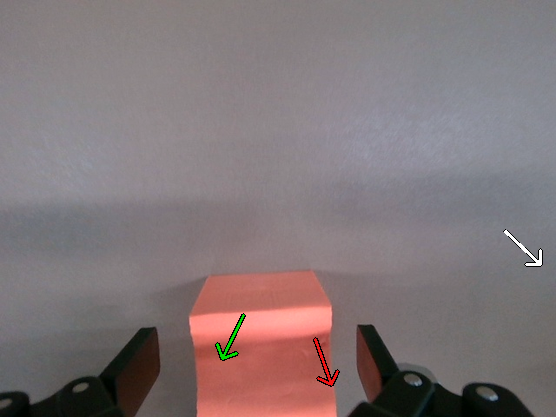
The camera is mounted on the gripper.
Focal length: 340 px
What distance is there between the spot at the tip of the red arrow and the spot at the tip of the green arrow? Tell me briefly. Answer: About 4.8cm apart.
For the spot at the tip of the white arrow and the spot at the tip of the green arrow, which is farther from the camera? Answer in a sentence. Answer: The spot at the tip of the white arrow is further away.
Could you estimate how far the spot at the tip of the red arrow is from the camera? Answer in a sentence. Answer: That's 14.5cm.
